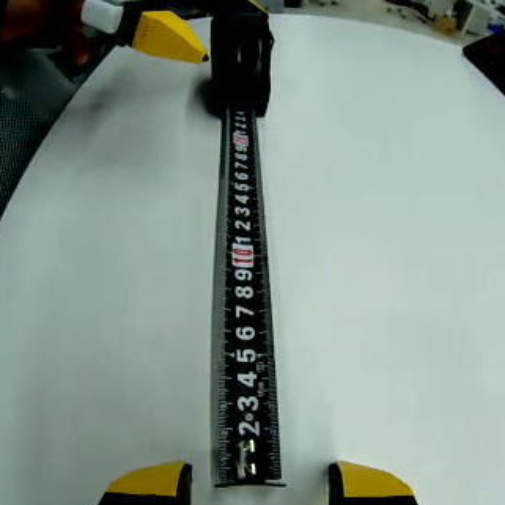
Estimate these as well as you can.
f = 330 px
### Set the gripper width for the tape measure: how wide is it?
2.4 centimetres

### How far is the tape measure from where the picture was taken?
12.1 centimetres

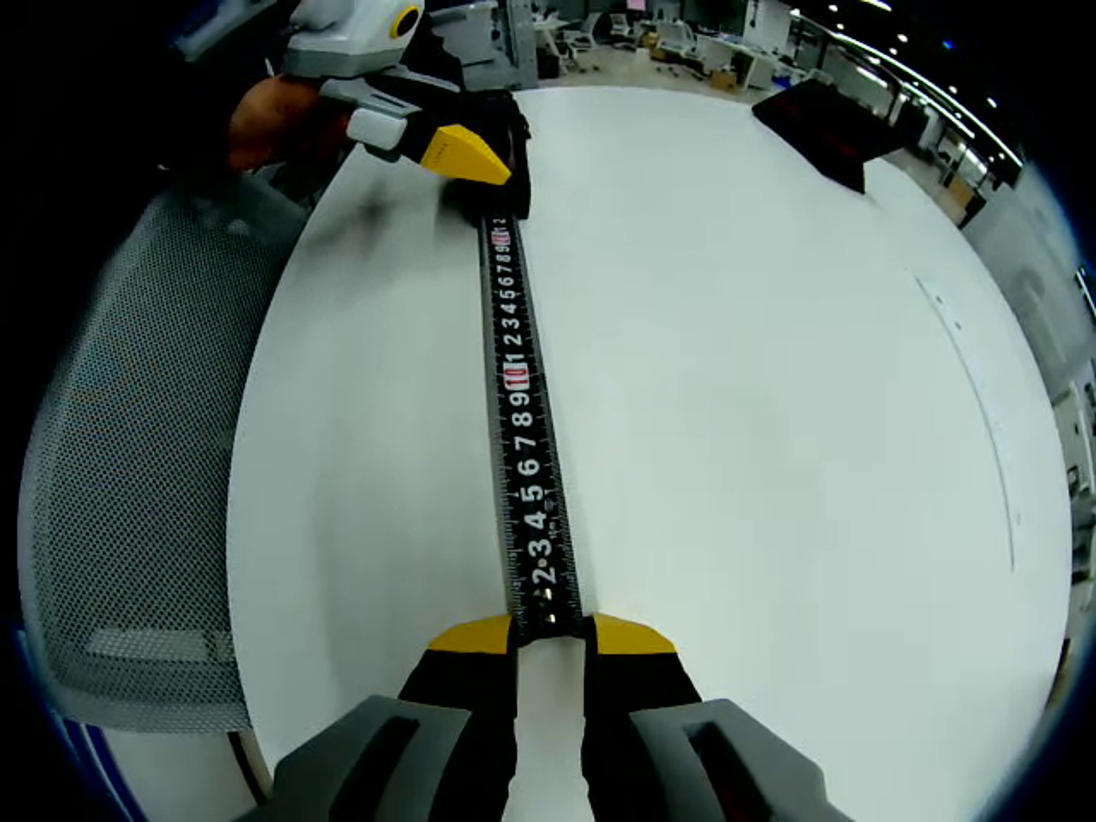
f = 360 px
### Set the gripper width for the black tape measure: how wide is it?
2.2 centimetres

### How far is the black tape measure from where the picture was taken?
10.8 centimetres

